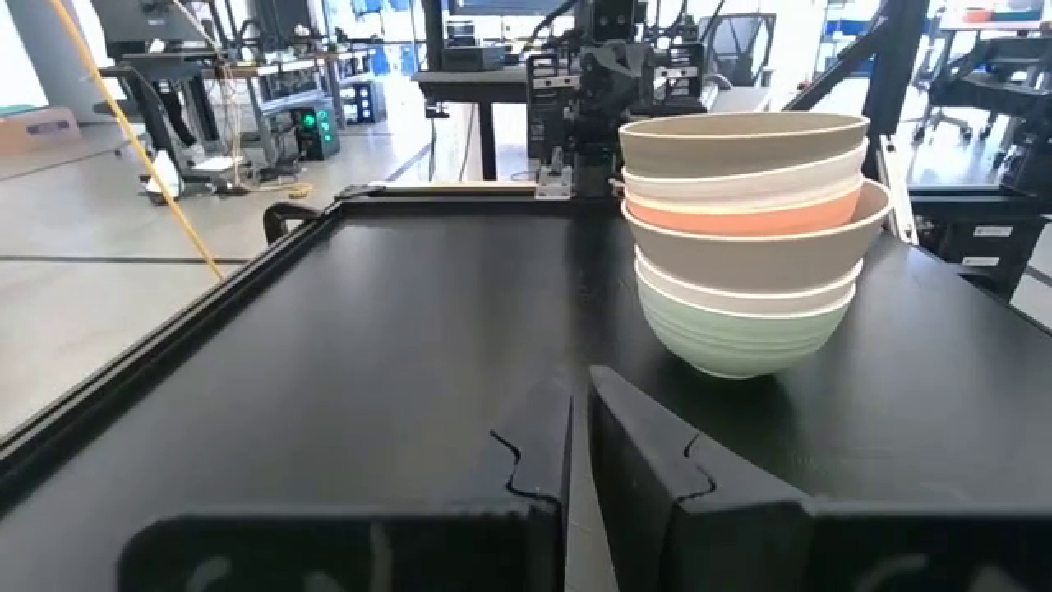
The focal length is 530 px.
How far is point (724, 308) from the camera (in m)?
0.320
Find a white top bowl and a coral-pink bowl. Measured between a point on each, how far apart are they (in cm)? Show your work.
White top bowl: at (779, 188), depth ≈ 29.1 cm
Coral-pink bowl: at (819, 214), depth ≈ 29.7 cm
Difference in the image plane ≈ 2.8 cm
Depth difference = 29.7 - 29.1 = 0.6 cm
Straight-line distance = √(difference in the image plane² + depth difference²) = √(2.8² + 0.6²) = 2.9 cm
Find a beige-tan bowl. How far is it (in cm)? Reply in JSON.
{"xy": [786, 262], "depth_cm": 29.7}
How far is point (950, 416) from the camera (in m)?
0.352
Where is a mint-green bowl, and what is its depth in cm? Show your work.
Location: (740, 346)
Edge pixels: (650, 325), (831, 334)
Size in pixels = √((831 - 650)² + (334 - 325)²) = 181 px
Actual size ≈ 11.1 cm
Depth = focal length · actual size / size in pixels = 530 · 11.1 / 181 = 32.5 cm
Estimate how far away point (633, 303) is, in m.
0.508
